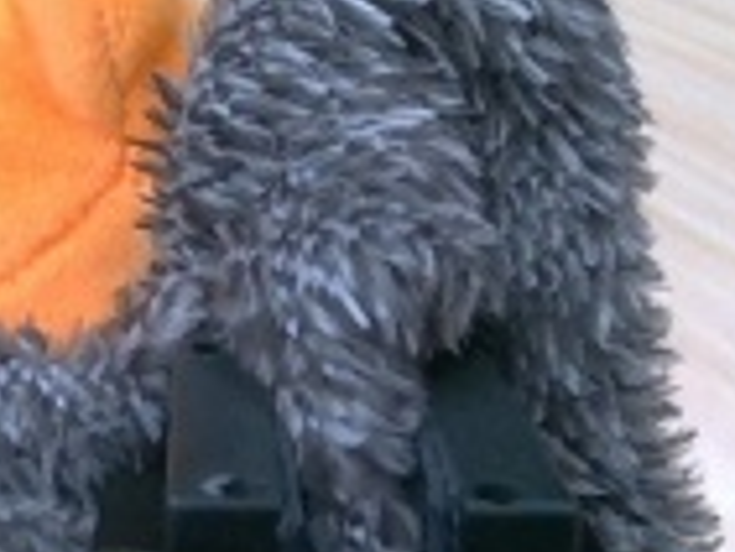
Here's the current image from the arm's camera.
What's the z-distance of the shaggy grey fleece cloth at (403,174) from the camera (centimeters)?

Depth: 9.1 centimeters.

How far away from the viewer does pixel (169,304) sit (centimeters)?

I'd say 9.2 centimeters.

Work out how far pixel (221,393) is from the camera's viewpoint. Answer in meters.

The camera is 0.086 meters from pixel (221,393).

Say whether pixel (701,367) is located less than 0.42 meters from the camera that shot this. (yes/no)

yes

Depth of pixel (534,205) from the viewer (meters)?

About 0.096 meters from the camera.

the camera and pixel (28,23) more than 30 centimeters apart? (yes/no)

no

